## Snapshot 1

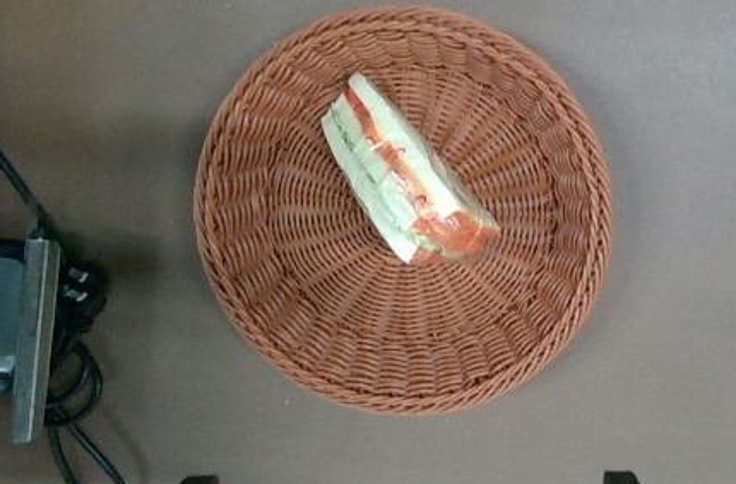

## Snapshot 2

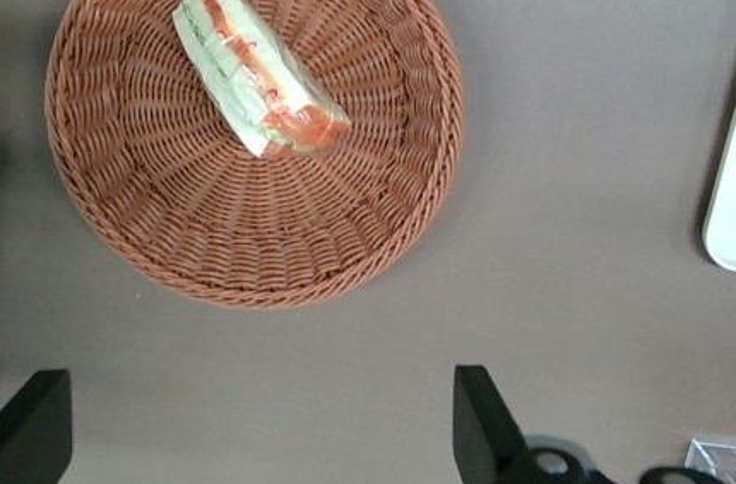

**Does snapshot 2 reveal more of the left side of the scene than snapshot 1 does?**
no

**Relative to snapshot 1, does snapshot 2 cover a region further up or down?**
down

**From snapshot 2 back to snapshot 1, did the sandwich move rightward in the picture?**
yes

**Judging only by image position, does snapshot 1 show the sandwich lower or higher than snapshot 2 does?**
lower

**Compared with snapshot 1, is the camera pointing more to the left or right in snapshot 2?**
right

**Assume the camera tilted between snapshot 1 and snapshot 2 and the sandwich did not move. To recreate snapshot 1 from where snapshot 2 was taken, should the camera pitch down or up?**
up

